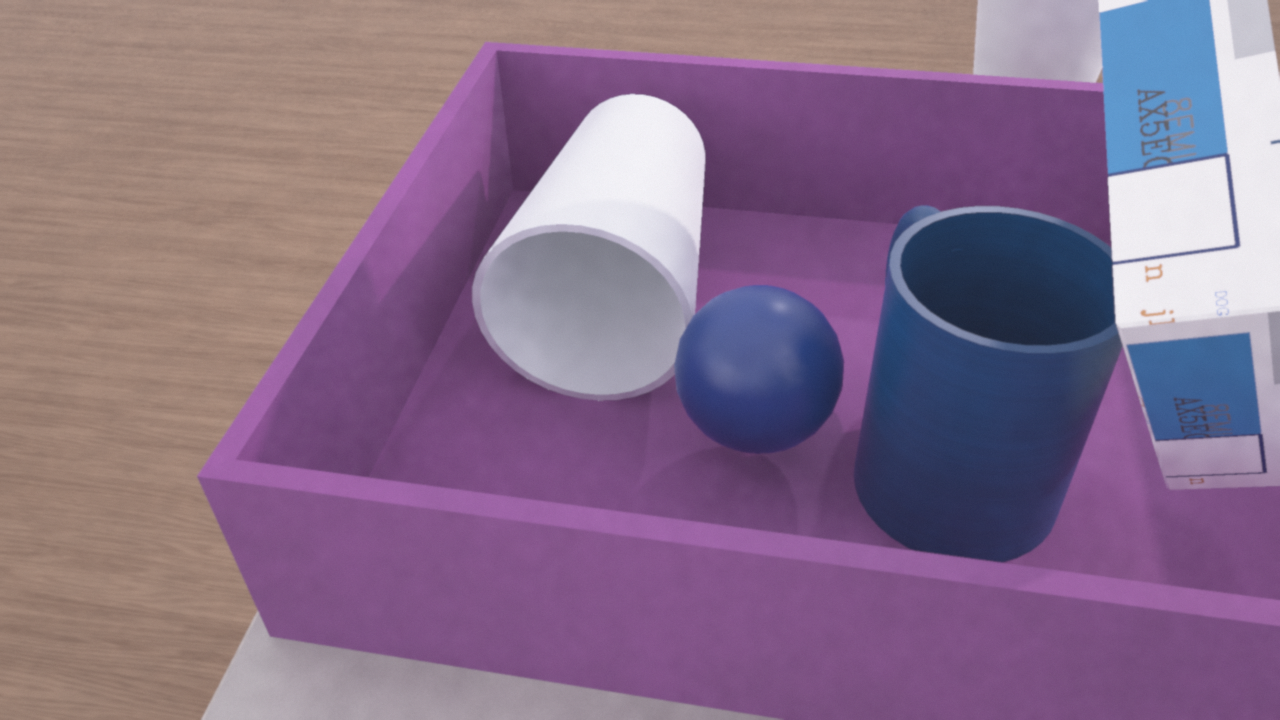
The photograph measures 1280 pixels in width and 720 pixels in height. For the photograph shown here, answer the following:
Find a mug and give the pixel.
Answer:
(975, 403)

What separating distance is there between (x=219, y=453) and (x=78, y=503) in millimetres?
1521

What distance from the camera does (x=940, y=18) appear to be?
2.792 metres

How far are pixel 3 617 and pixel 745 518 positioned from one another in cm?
145.5

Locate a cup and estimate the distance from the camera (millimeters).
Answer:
(596, 286), 435 millimeters

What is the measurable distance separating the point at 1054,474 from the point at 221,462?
0.785ft

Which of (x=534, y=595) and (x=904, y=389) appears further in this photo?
(x=904, y=389)

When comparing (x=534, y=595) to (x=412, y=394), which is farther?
(x=412, y=394)

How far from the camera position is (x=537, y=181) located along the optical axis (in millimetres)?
503

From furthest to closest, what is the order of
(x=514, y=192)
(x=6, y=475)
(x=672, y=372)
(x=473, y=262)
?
(x=6, y=475)
(x=514, y=192)
(x=473, y=262)
(x=672, y=372)

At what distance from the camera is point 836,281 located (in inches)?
17.74

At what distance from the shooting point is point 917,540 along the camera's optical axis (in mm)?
340

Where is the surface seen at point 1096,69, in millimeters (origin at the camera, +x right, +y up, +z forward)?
(223, 142, 514)

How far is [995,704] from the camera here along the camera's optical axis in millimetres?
279

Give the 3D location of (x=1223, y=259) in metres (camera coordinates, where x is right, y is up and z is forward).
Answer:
(0.128, 0.022, 0.230)

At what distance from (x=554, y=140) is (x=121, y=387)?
1.559 meters

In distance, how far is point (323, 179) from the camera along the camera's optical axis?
2265 millimetres

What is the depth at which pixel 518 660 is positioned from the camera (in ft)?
1.016

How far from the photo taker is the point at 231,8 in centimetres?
293.4
